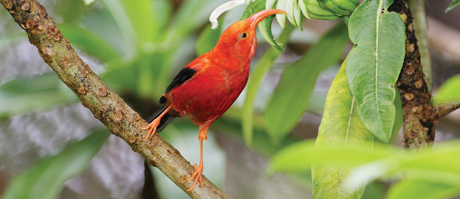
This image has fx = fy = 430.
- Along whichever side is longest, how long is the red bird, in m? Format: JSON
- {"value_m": 0.123}
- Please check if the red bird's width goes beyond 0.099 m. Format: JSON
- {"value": false}
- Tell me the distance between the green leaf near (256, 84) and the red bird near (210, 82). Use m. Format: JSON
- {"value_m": 0.114}
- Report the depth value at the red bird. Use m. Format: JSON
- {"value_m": 0.293}
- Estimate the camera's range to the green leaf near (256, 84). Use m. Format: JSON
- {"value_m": 0.401}
